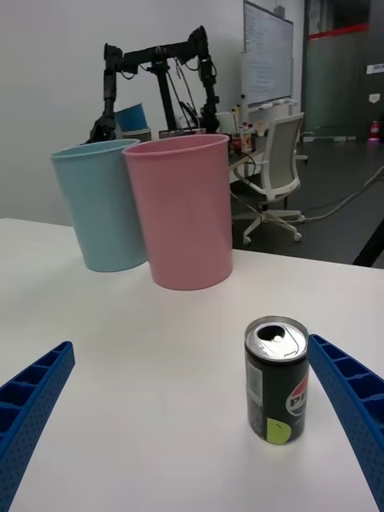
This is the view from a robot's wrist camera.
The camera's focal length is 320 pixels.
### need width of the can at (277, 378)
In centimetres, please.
5 cm.

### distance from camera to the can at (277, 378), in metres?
0.24 m.

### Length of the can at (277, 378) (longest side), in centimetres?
11 cm.

